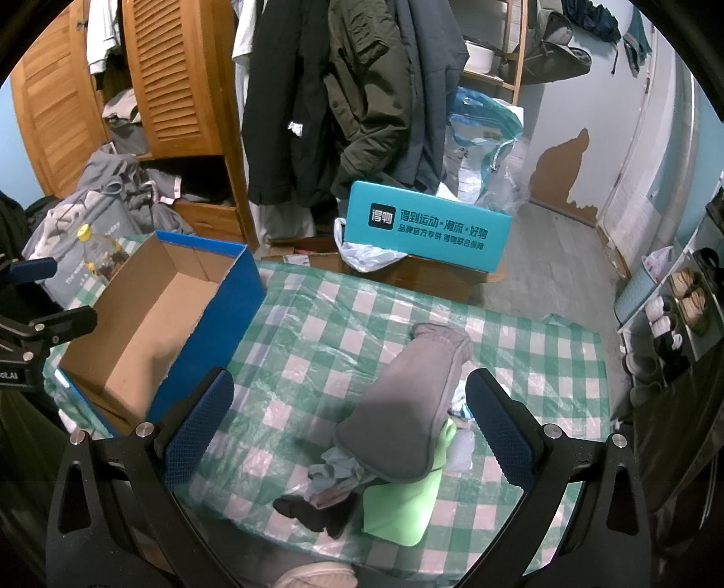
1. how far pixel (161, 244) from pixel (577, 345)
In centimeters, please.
78.4 centimeters
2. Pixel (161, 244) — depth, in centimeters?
43.3 centimeters
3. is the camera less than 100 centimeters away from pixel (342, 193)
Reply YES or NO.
YES
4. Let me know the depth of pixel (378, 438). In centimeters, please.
26.6 centimeters
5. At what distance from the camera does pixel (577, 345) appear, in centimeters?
36.9 centimeters
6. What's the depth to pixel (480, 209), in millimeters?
508 millimeters
